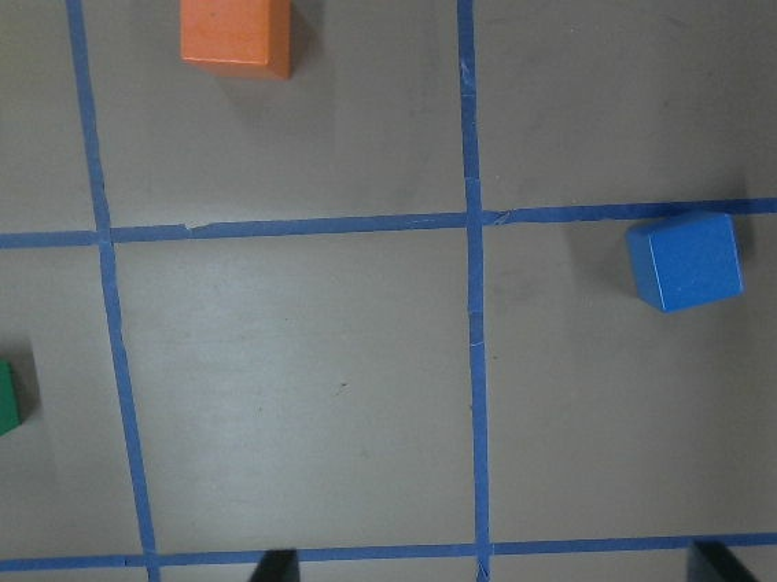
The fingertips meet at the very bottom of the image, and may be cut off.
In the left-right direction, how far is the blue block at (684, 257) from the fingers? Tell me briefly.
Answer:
About 128 mm to the right, I think.
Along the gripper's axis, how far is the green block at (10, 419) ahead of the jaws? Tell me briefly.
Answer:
Approx. 275 mm.
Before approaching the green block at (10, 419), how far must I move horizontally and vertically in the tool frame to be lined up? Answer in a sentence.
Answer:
The sideways and vertical offset from the gripper's axis to the green block at (10, 419) is 311 mm to the left and 35 mm down.
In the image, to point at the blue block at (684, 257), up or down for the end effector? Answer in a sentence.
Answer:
Head up to aim at the blue block at (684, 257).
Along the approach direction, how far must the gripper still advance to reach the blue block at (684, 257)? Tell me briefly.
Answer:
220 mm along the approach axis.
